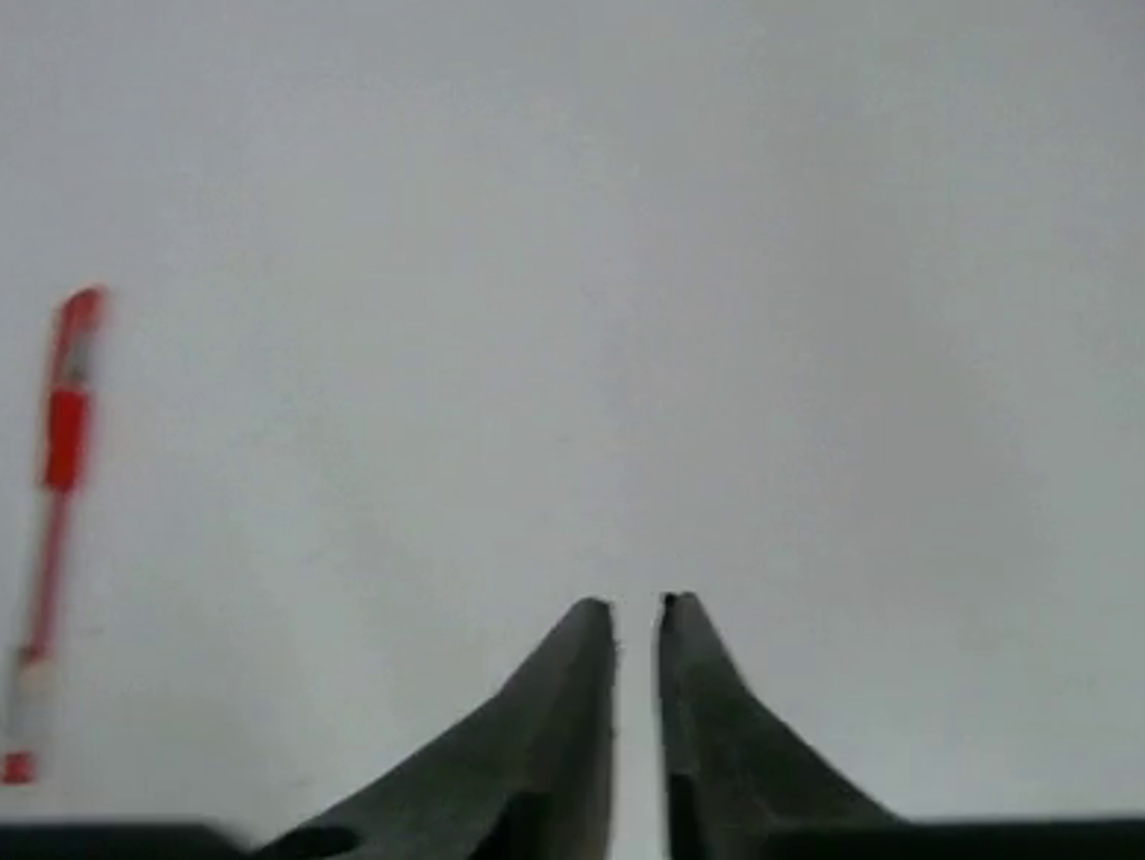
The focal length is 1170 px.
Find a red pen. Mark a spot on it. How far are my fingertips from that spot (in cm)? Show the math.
Where the fingertips would meet: at (638, 621), depth ≈ 14.9 cm
Red pen: at (75, 328), depth ≈ 35.3 cm
Ahead = object depth - fingertip depth = 35.3 - 14.9 = 20.4 cm
Right of the fingertips ≈ -18.0 cm
Down from the fingertips ≈ -6.3 cm
Distance = sqrt(ahead^2 + right^2 + down^2) = sqrt(20.4^2 + (-18.0)^2 + (-6.3)^2) = 27.9 cm
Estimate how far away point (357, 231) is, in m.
0.38
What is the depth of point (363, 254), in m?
0.38
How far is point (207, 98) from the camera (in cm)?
39.0
